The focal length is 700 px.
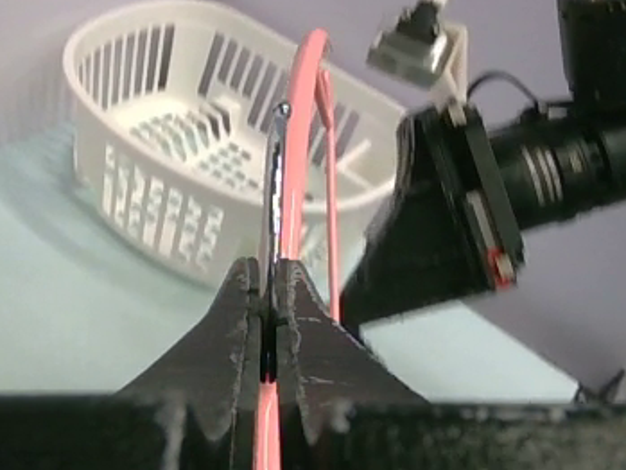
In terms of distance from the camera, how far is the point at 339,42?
34.60 inches

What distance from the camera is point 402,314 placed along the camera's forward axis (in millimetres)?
375

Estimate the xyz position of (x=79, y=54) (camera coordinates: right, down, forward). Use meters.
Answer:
(-0.260, -0.201, 0.758)

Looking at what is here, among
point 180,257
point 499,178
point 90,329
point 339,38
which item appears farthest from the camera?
point 339,38

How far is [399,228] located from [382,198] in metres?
0.363

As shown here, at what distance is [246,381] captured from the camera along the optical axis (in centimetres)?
8.6

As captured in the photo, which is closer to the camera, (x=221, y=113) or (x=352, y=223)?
(x=352, y=223)

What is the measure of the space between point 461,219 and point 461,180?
0.066ft

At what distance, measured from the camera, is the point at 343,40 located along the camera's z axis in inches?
34.49

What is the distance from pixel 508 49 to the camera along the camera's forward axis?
2.540 feet

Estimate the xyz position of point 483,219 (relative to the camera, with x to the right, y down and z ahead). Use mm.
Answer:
(84, -8, 350)

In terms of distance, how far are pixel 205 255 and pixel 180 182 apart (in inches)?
4.12

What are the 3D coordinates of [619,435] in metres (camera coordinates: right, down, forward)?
(0.015, 0.010, 0.035)

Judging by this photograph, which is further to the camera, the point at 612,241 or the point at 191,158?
the point at 191,158

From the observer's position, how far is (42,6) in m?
0.752

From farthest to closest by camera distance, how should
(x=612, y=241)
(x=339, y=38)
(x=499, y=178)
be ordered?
(x=339, y=38) > (x=612, y=241) > (x=499, y=178)

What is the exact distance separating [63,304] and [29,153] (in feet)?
0.792

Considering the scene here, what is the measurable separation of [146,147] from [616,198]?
0.429m

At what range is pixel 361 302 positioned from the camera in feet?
1.227

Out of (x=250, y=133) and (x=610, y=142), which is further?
(x=250, y=133)

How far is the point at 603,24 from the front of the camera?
0.327 meters

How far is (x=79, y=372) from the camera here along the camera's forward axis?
644 millimetres

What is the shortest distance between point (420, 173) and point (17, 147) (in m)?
0.633
